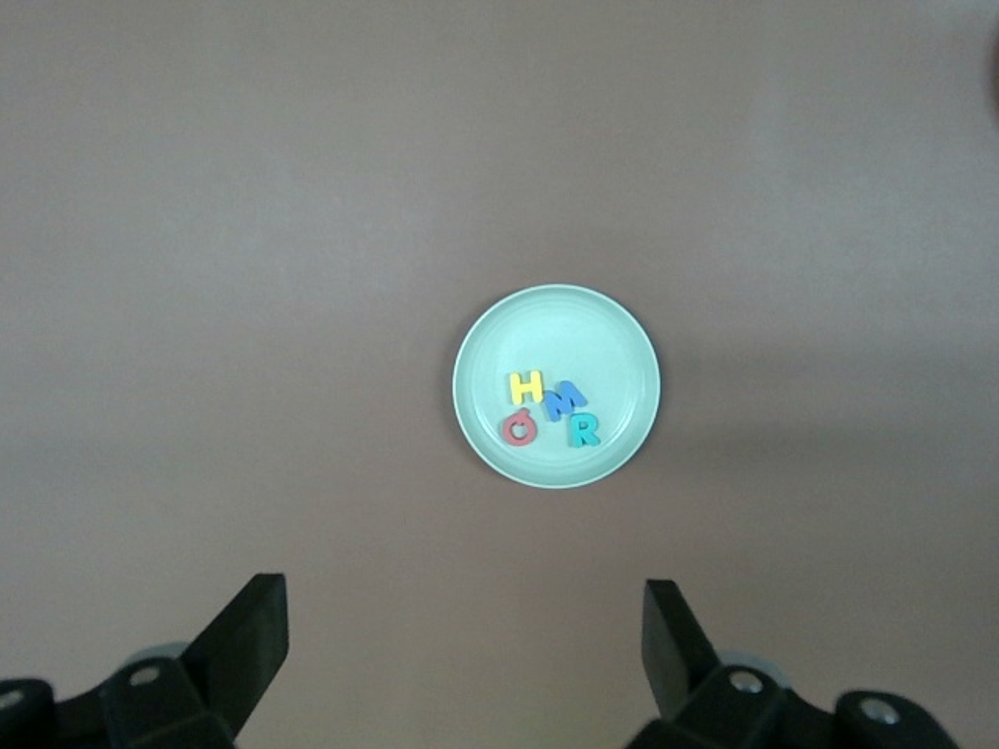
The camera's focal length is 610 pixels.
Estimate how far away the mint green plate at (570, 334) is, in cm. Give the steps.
True size ≈ 19.9 cm
Opposite edges: (453, 386), (659, 386)
Apparent size = 659 - 453 = 206 px
Distance = focal length * true size / apparent size = 610 * 19.9 / 206 = 58.9 cm
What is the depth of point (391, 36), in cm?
56.5
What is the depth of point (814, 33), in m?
0.557
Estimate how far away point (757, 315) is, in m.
0.595
